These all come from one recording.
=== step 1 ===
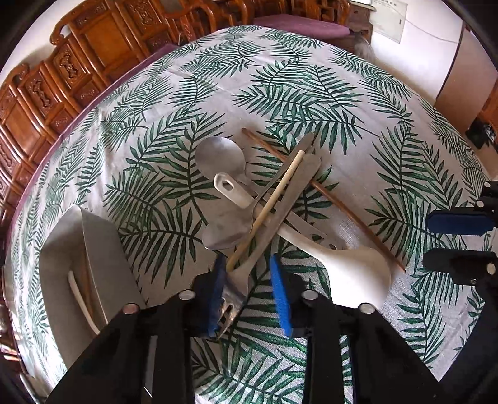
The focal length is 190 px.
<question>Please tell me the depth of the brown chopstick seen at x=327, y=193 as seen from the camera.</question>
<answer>About 15.0 centimetres from the camera.</answer>
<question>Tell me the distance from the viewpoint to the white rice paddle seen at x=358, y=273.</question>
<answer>It's 10.4 centimetres away.</answer>
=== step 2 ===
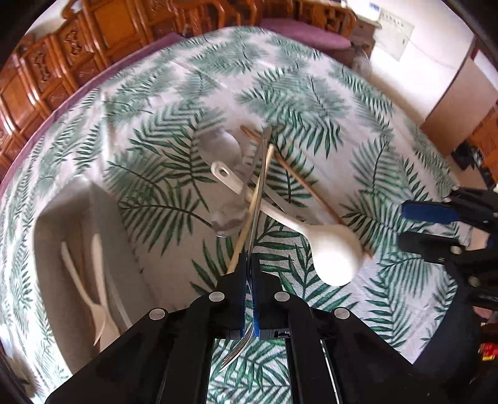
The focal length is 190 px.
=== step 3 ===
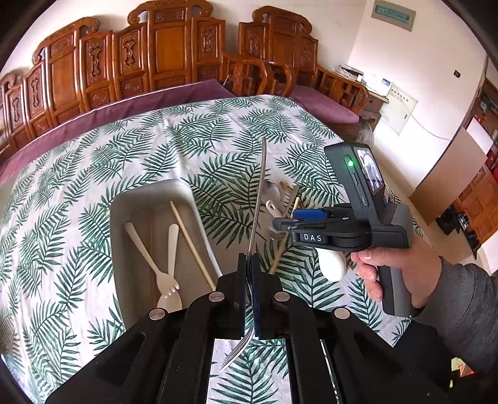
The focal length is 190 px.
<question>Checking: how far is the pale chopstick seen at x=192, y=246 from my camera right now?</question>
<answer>Somewhere near 25.4 centimetres.</answer>
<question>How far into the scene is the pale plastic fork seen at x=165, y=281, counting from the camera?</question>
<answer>21.7 centimetres from the camera.</answer>
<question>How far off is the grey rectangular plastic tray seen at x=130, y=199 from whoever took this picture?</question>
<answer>Close to 24.3 centimetres.</answer>
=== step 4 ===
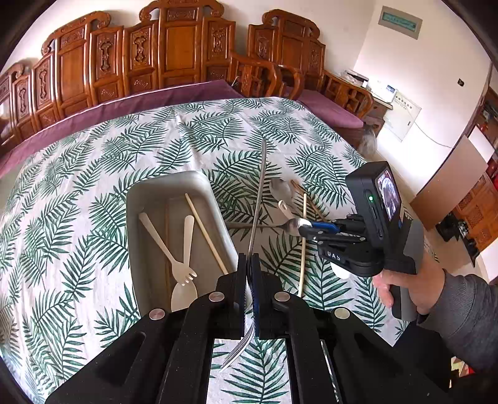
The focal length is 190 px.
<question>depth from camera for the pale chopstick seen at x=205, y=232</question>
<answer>Estimated at 26.7 centimetres.</answer>
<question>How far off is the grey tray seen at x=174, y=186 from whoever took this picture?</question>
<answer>About 27.7 centimetres from the camera.</answer>
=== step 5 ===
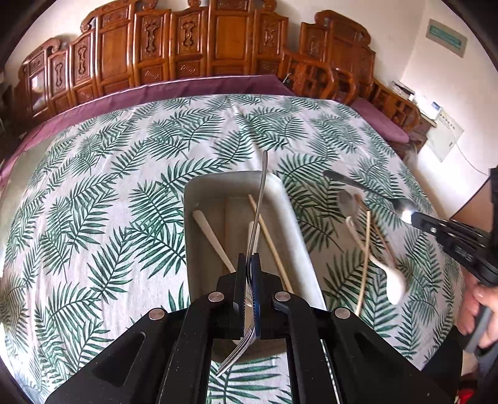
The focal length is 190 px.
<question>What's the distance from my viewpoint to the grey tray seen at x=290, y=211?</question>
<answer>The depth is 21.7 centimetres.</answer>
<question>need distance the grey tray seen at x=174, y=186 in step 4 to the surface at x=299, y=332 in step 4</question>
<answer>Looks like 26.9 centimetres.</answer>
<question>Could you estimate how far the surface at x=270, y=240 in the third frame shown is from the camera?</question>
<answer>About 28.5 centimetres from the camera.</answer>
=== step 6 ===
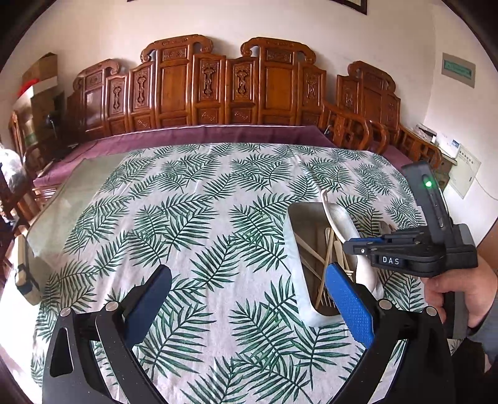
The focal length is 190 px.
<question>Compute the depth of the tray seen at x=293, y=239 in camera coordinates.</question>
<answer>Approximately 28.1 centimetres.</answer>
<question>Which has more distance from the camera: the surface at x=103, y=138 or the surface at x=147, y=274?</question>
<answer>The surface at x=103, y=138, I'd say.</answer>
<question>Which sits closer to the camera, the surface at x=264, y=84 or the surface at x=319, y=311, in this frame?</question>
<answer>That's the surface at x=319, y=311.</answer>
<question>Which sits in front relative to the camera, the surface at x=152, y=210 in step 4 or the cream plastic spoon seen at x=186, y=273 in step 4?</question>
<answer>It's the cream plastic spoon seen at x=186, y=273 in step 4.</answer>
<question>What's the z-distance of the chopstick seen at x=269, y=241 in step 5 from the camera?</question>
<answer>The depth is 24.1 centimetres.</answer>
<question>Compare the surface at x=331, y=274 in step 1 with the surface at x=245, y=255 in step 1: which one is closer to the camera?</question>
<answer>The surface at x=331, y=274 in step 1 is nearer.</answer>
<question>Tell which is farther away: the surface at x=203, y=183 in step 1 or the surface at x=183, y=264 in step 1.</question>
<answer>Probably the surface at x=203, y=183 in step 1.</answer>
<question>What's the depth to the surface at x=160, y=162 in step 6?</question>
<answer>Estimated at 53.1 centimetres.</answer>
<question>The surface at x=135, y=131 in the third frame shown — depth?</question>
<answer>That's 41.1 centimetres.</answer>
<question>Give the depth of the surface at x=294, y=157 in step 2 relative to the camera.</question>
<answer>20.1 centimetres.</answer>
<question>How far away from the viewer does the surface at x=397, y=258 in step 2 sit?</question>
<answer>16.0 centimetres, roughly.</answer>
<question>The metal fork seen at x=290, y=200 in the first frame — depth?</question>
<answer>It's roughly 15.3 centimetres from the lens.</answer>
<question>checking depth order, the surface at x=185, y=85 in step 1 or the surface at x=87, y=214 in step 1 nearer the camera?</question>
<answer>The surface at x=87, y=214 in step 1 is nearer the lens.</answer>
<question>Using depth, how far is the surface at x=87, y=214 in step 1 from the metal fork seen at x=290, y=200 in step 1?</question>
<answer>Around 18.2 centimetres, point to point.</answer>
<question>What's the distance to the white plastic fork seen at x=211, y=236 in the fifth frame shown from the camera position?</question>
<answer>23.1 centimetres from the camera.</answer>
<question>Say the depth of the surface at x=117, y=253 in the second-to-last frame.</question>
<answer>The camera is 20.8 centimetres from the surface at x=117, y=253 in the second-to-last frame.</answer>
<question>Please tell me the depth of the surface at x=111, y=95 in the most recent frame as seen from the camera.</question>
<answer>Approximately 94.4 centimetres.</answer>
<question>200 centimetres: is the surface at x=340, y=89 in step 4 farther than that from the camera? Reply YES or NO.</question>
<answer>NO</answer>
